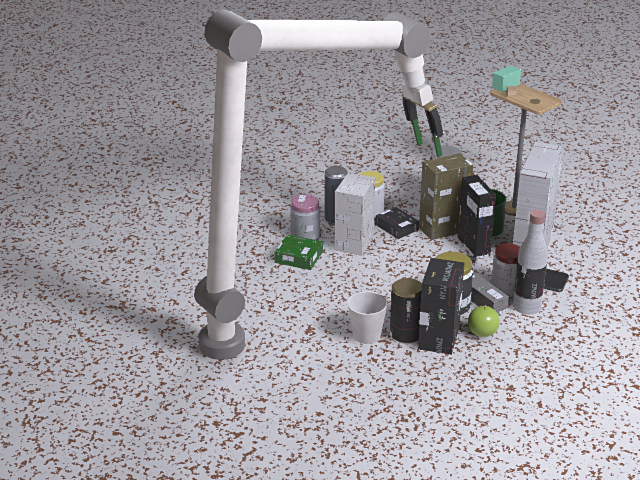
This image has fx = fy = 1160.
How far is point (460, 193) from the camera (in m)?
2.642
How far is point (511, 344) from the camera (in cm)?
235.0
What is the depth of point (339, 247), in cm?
263.4
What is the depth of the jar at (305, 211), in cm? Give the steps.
Actual size ≈ 9.8 cm
Opposite edges: (305, 194), (305, 237)
Size in pixels = 237 - 194 = 43 px
Depth = focal length * actual size / size in pixels = 1160 * 9.8 / 43 = 264.4 cm
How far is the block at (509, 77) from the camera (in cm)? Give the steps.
Actual size ≈ 7.0 cm
Opposite edges: (492, 84), (520, 73)
Size in pixels = sqrt((520 - 492)^2 + (84 - 73)^2) = 30 px
Depth = focal length * actual size / size in pixels = 1160 * 7.0 / 30 = 270.7 cm
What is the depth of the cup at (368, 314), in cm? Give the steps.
Actual size ≈ 10.6 cm
Opposite edges: (368, 291), (368, 343)
Size in pixels = 343 - 291 = 52 px
Depth = focal length * actual size / size in pixels = 1160 * 10.6 / 52 = 236.5 cm
